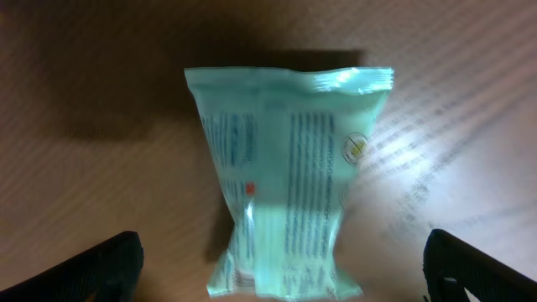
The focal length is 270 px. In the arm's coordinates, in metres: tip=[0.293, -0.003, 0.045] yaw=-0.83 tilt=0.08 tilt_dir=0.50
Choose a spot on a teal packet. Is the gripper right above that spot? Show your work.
Teal packet: pixel (288, 118)
Going straight down, the gripper lands at: (267, 216)
Offset right in the picture ≈ 0.008 m
Offset up in the picture ≈ 0.039 m
Picture right, in the arm's axes = (cos(yaw), sin(yaw)) = (cos(-0.83), sin(-0.83)) = (0.675, -0.738)
Picture up, in the arm's axes = (-sin(yaw), cos(yaw)) = (0.738, 0.675)
Move = offset right * picture right + offset up * picture up = 0.008 * (0.675, -0.738) + 0.039 * (0.738, 0.675) = (0.034, 0.020) m
New position = tip + move = (0.293, -0.003) + (0.034, 0.020) = (0.327, 0.017) m
Distance to move = sqrt(0.034^2 + 0.020^2) = 0.039 m
Lined up (within 0.02 m)? 0.039 >= 0.02, so no
